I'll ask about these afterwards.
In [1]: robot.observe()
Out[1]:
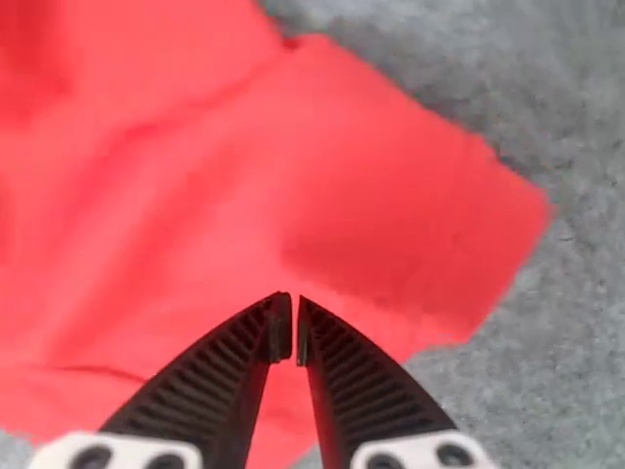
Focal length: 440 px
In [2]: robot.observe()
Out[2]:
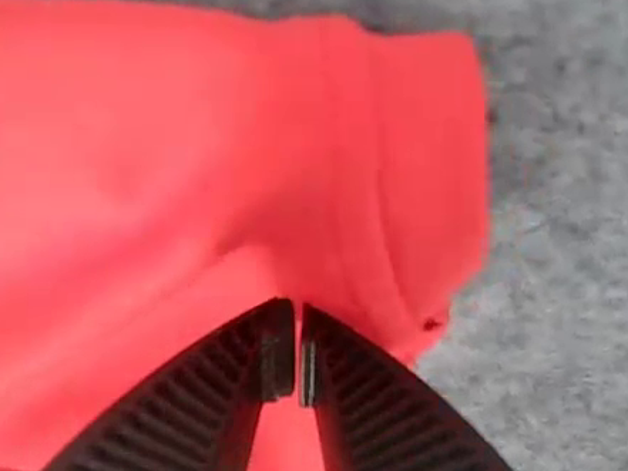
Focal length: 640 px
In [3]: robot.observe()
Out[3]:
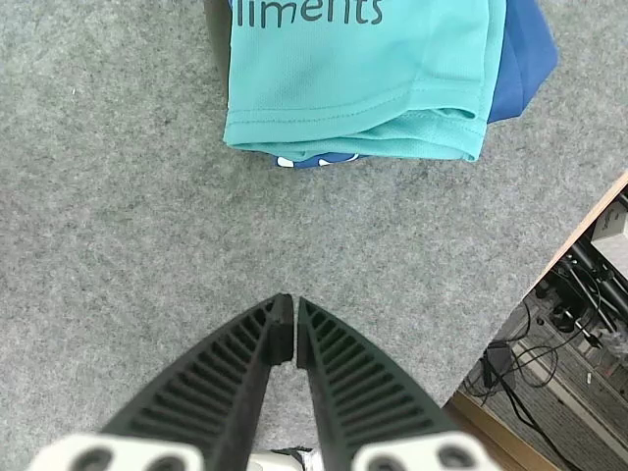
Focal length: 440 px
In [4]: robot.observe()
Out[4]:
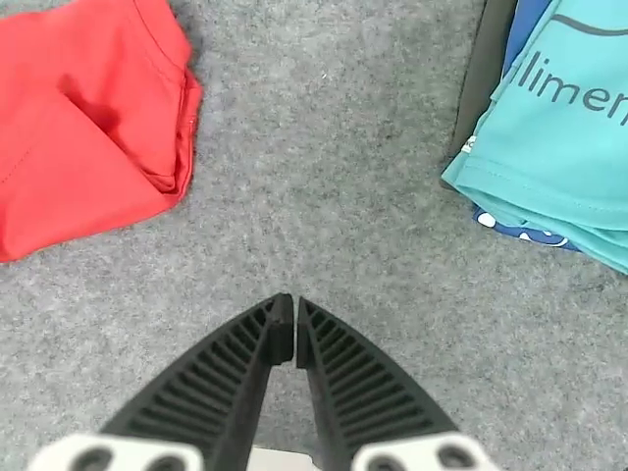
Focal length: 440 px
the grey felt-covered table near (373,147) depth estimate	27.6 centimeters.
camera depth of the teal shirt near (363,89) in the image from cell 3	21.9 centimeters.
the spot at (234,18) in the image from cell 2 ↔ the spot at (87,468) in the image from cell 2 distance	7.2 centimeters.
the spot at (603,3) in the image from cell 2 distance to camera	10.7 centimeters.
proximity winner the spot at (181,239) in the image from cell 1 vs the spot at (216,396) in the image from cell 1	The spot at (216,396) in the image from cell 1.
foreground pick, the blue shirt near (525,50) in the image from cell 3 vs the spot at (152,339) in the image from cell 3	The blue shirt near (525,50) in the image from cell 3.
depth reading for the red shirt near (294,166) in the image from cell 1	14.4 centimeters.
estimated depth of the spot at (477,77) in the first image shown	13.5 centimeters.
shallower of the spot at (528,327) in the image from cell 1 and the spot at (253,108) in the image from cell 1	The spot at (253,108) in the image from cell 1.
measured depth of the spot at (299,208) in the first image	14.8 centimeters.
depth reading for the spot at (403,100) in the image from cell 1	13.7 centimeters.
